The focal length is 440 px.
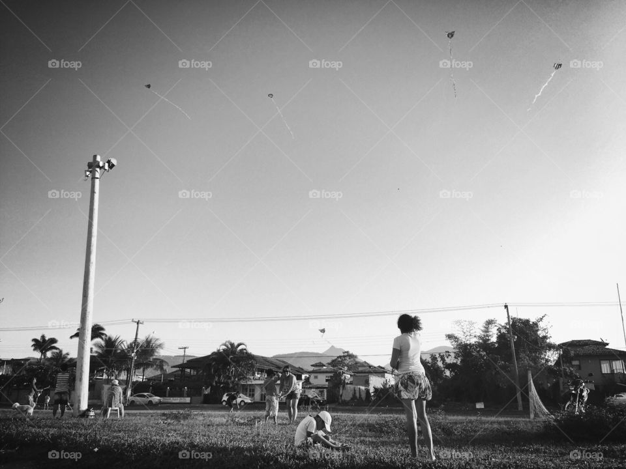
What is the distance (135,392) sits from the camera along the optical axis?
57156mm

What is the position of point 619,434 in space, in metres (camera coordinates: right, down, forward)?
(6.97, 4.55, 10.02)

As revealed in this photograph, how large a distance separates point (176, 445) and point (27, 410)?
15.6m

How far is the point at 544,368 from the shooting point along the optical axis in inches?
1699

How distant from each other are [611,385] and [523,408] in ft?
40.1

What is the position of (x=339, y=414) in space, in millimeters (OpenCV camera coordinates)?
(1127, 7695, 18781)

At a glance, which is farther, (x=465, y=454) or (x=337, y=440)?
(x=337, y=440)

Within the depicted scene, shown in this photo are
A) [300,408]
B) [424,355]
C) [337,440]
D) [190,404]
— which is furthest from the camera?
[424,355]

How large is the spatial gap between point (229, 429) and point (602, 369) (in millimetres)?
47809

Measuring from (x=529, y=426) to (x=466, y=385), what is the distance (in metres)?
34.2

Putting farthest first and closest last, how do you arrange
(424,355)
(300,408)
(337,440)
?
(424,355), (300,408), (337,440)

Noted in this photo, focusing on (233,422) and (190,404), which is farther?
(190,404)

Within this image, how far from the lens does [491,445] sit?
31.0 ft

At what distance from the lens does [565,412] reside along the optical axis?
11891 mm

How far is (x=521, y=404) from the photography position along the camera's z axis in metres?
35.5

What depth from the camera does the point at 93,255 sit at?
16500 mm

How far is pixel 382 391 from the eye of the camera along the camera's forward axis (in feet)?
158

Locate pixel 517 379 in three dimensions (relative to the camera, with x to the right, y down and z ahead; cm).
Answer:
(1736, 1232, 3738)

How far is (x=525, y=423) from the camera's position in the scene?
13.4m

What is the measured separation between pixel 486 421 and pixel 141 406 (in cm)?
3677

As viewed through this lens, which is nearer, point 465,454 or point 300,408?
point 465,454

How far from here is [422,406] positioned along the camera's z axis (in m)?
6.32

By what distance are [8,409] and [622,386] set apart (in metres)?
51.5
